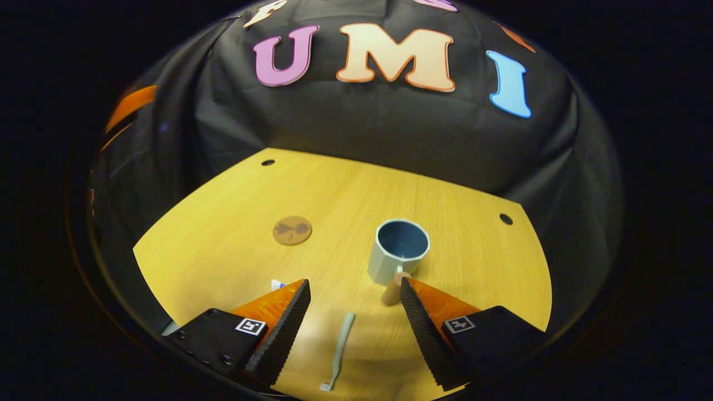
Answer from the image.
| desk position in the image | (223, 250) |
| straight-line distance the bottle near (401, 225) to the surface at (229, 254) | can't see any bottle |
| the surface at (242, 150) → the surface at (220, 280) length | 61.8 cm |
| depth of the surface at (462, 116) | 41.6 cm |
